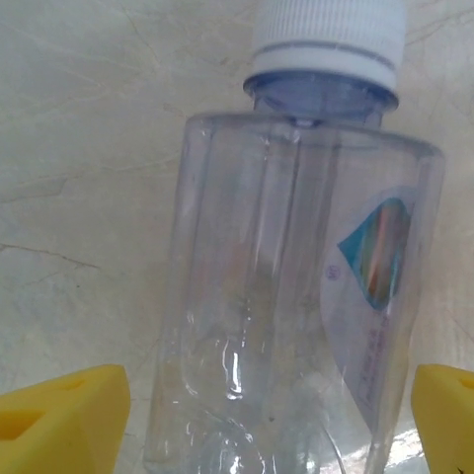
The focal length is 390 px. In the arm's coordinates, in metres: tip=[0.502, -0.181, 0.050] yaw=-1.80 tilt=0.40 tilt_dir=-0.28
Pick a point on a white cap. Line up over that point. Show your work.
White cap: at (353, 39)
Going straight down, the gripper lands at: (268, 354)
Error right in the picture ~ 0.019 m
Error up in the picture ~ 0.078 m
Picture right, in the arm's axes = (cos(yaw), sin(yaw)) = (cos(-1.80), sin(-1.80)) = (-0.227, -0.974)
Picture up, in the arm's axes = (-sin(yaw), cos(yaw)) = (0.974, -0.227)
Move = error right * picture right + error up * picture up = 0.019 * (-0.227, -0.974) + 0.078 * (0.974, -0.227) = (0.072, -0.036) m
New position = tip + move = (0.502, -0.181) + (0.072, -0.036) = (0.574, -0.217) m
Length of the move = sqrt(0.072**2 + (-0.036)**2) = 0.080 m
Lined up before the move (within 0.02 m)? 0.080 >= 0.02, so no
